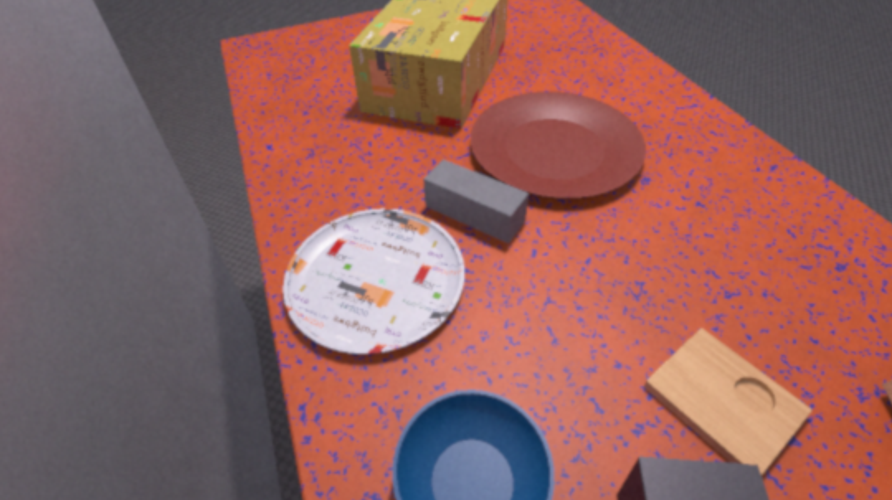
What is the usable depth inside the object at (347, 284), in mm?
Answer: 10
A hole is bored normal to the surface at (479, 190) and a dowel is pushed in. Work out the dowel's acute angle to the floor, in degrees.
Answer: 89
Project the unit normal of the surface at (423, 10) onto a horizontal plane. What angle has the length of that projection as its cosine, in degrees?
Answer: 90
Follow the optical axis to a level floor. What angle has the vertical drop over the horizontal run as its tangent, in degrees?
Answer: 49
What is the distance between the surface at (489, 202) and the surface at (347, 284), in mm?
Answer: 171
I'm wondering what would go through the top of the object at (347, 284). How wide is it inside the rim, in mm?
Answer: 175
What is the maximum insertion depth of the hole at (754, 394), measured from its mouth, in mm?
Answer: 6
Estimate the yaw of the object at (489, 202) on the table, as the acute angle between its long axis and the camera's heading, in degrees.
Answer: 55
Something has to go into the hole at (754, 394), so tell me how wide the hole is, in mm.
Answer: 31
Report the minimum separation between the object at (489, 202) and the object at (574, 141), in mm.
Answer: 26
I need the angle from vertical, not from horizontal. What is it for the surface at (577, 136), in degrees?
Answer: 90
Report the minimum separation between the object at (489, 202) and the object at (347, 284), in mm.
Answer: 25
